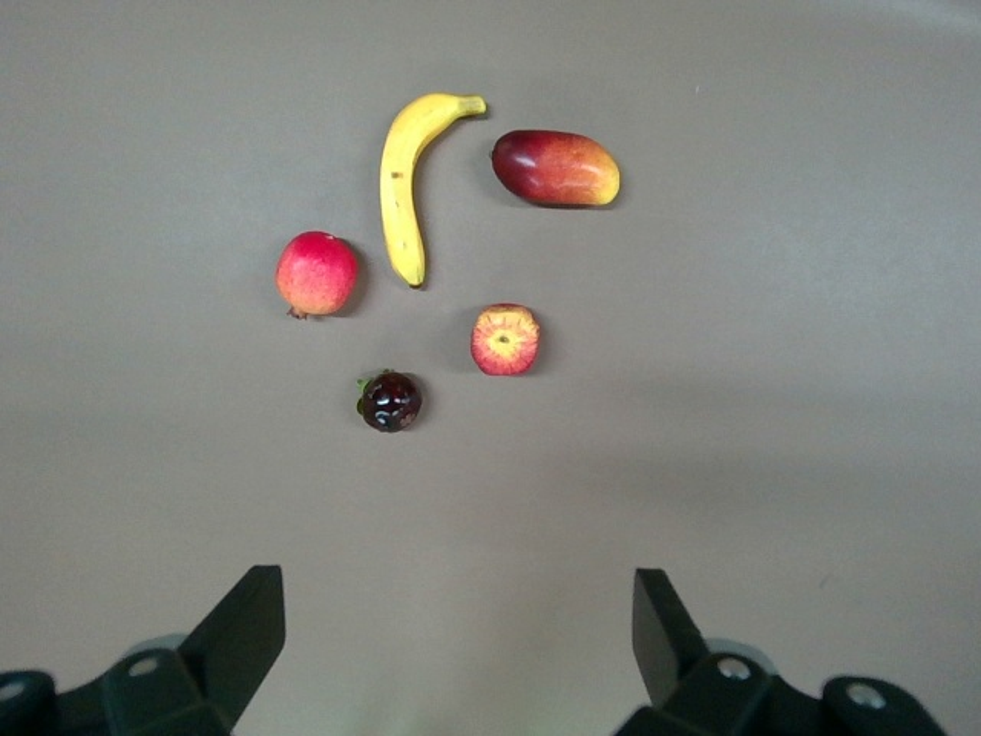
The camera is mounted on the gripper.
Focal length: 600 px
**Question:** If the camera pans left, does the plain pinkish-red round fruit at pixel [318, 275] leave the frame earlier or later than whatever is at the centre right now?
**Answer:** Later.

**Question:** After a left-right mirror of this image, would the plain pinkish-red round fruit at pixel [318, 275] sit in the left or right half?
**Answer:** Right.

**Question:** A horizontal line sweeps up the photo from the bottom edge. Which of the plain pinkish-red round fruit at pixel [318, 275] or the small dark fruit at pixel [391, 399] does it touch first?
**Answer:** The small dark fruit.

